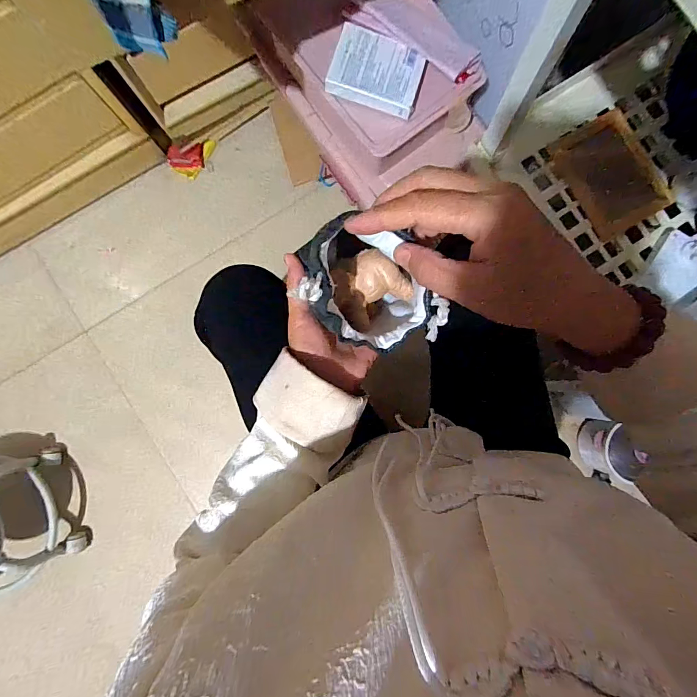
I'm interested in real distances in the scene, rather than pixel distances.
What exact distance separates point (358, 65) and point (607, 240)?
49.1 centimetres

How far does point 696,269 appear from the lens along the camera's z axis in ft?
1.872

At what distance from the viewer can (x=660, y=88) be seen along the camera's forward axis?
24.29 inches

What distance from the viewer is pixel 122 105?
0.871m

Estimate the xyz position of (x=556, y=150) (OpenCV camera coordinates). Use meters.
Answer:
(0.349, -0.328, 0.634)

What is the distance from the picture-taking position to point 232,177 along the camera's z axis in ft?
3.574

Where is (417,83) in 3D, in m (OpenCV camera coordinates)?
(0.111, -0.412, 0.613)

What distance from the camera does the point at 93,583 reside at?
38.18 inches

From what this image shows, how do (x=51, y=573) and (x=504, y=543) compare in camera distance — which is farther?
(x=51, y=573)

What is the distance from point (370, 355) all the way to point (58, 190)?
0.973 m

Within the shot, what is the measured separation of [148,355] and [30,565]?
1.727 ft

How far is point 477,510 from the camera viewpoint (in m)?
0.228

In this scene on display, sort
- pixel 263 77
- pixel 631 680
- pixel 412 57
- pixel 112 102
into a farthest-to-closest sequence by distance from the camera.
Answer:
pixel 263 77 → pixel 112 102 → pixel 412 57 → pixel 631 680

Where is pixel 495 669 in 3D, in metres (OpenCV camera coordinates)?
(0.056, 0.120, 0.135)

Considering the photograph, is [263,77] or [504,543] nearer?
[504,543]

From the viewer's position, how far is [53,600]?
919 millimetres

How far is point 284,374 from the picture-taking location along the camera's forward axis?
1.087ft

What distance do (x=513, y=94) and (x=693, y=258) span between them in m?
0.379

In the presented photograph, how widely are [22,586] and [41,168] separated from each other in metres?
0.930

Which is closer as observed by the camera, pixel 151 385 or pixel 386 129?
pixel 386 129

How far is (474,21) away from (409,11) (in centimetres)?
12.8

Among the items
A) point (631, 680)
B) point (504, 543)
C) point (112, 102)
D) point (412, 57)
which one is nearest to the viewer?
point (631, 680)

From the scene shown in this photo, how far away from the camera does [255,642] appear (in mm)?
180
